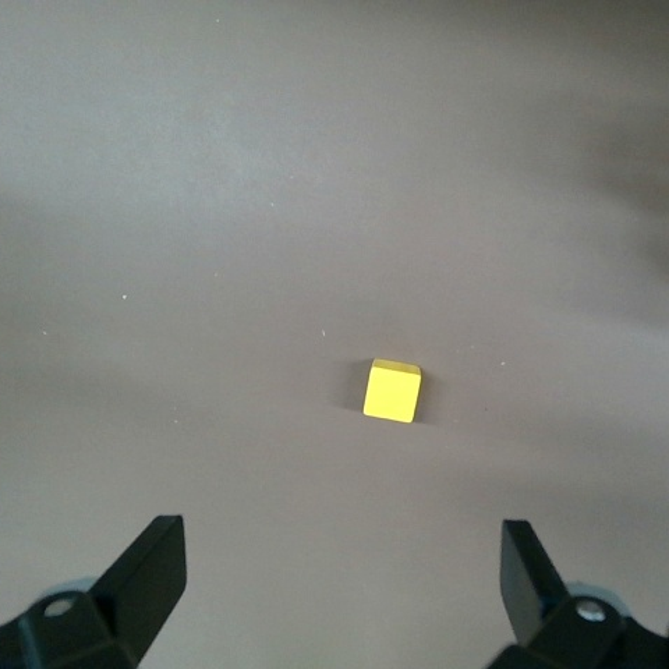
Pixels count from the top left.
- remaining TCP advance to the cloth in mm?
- cloth not visible
- What side-to-side motion aligns the claw with the block at <393, 390> in mm?
- right 24 mm
